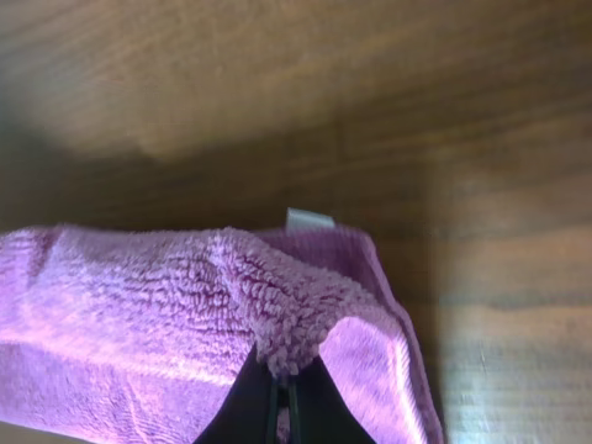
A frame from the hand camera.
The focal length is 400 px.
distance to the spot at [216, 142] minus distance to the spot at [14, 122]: -2.2 inches
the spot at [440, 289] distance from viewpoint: 6.0 inches
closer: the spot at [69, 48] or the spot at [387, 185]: the spot at [387, 185]
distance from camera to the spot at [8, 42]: 9.2 inches
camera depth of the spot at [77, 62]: 8.4 inches
